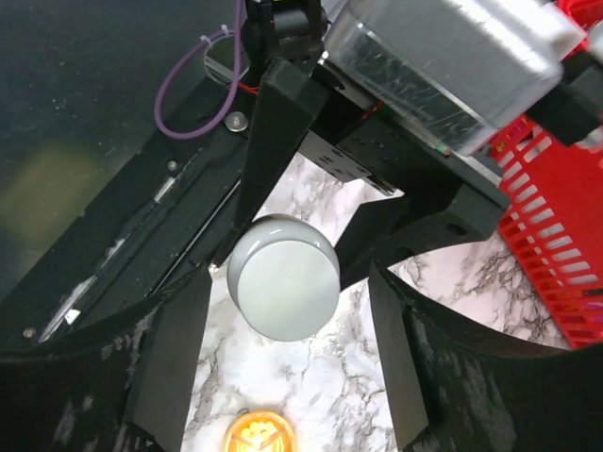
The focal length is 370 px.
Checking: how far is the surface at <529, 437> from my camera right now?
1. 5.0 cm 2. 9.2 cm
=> 1.
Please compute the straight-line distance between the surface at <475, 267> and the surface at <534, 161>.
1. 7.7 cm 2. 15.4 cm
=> 2.
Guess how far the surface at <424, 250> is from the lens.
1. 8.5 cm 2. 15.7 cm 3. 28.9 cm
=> 2.
